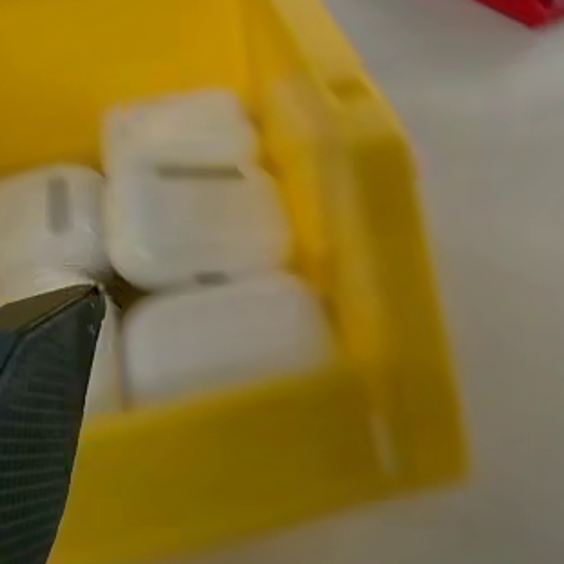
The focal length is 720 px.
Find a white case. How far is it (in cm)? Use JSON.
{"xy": [193, 340], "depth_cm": 17.4}
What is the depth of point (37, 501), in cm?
7.4
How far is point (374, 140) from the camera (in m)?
0.125
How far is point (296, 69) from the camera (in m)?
0.157
